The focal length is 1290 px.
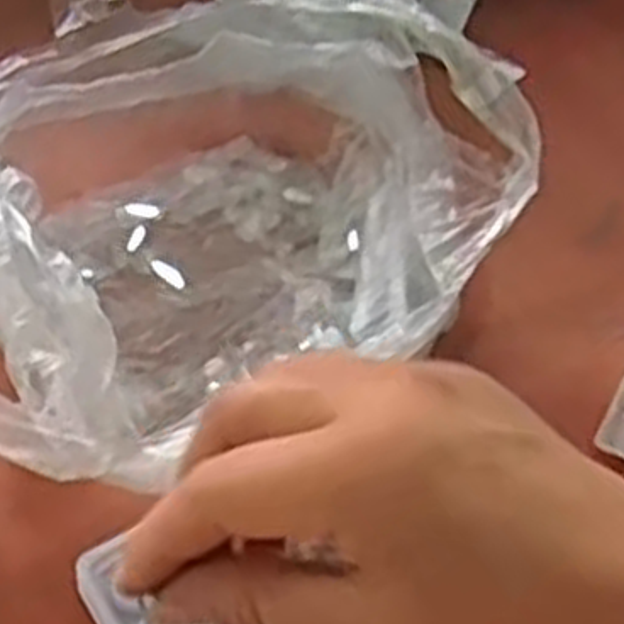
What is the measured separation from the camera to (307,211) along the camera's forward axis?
46.0 cm

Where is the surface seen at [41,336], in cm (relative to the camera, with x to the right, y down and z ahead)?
(-7.9, 0.7, 37.4)

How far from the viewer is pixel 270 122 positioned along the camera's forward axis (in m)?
0.473

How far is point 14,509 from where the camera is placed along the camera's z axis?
0.393 metres

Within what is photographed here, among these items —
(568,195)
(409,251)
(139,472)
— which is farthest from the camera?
(568,195)

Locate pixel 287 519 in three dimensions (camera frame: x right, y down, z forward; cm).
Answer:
(-0.6, 4.7, 29.0)

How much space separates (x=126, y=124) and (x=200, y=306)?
75 mm

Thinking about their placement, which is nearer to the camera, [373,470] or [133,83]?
[373,470]

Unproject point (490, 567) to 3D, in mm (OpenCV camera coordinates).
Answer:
(40, 57, 287)

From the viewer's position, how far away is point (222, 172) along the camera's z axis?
0.470 metres

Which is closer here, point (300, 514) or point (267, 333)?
point (300, 514)

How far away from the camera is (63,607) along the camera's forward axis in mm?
378

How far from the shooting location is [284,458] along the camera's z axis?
0.948ft

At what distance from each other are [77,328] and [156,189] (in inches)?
3.96

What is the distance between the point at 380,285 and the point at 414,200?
0.029 meters

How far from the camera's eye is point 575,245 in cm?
46.4

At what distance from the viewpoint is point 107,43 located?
43.3 centimetres

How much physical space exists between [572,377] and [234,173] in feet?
0.461

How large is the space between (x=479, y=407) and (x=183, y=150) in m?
0.203

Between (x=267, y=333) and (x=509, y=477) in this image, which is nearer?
(x=509, y=477)

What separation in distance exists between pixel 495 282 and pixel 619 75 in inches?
4.34

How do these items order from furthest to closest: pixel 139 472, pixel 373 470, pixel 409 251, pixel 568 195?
pixel 568 195 > pixel 409 251 > pixel 139 472 > pixel 373 470

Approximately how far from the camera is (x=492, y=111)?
16.86 inches
